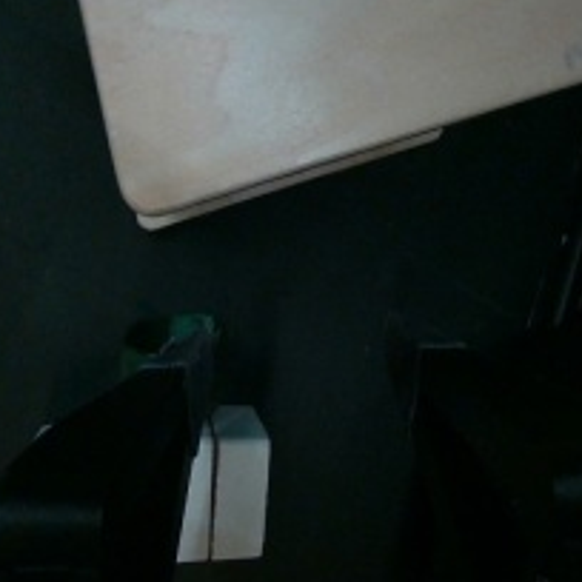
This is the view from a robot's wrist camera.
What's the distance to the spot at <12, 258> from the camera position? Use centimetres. 17.2cm
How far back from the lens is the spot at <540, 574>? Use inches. 3.0in
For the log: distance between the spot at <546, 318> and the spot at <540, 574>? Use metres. 0.194m
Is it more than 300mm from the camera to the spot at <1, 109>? No
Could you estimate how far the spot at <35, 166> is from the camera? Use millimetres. 173mm
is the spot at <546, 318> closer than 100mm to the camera No
